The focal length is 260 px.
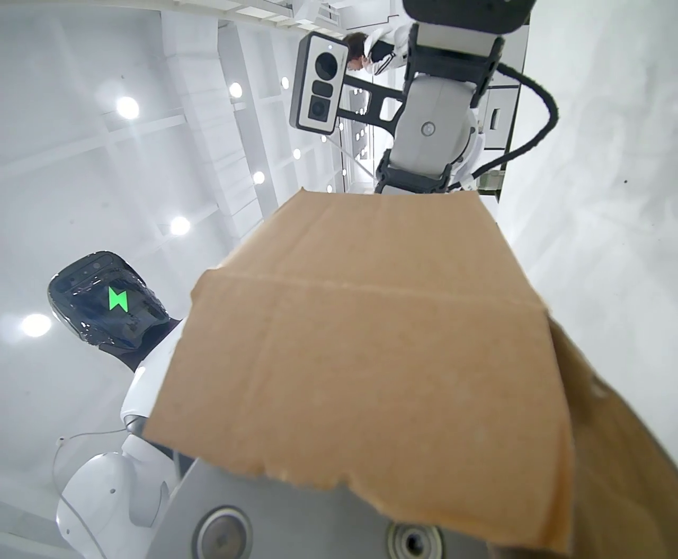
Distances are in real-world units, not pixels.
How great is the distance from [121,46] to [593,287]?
5.528 m

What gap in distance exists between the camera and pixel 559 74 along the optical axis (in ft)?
0.947

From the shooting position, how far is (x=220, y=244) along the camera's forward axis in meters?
4.852

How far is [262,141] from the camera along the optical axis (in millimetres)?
4755

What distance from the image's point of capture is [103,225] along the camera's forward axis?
11.407 ft

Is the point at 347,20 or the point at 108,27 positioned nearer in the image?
the point at 108,27

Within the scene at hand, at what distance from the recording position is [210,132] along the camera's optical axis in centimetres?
416.5

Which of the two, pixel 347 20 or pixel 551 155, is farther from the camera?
pixel 347 20

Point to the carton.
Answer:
[371,344]

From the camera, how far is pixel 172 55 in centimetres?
363.0

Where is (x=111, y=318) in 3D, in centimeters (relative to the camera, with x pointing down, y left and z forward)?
(9.8, 42.1, 46.1)

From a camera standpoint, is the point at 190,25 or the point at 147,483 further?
the point at 190,25

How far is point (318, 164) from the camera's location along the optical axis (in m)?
6.332

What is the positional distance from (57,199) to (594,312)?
4.850m

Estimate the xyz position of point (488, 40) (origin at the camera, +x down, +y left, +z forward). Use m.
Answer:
(-0.109, -0.075, 0.112)

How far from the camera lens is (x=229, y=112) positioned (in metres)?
4.381

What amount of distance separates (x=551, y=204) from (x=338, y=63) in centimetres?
32.1

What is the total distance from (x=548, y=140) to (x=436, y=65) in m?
0.308
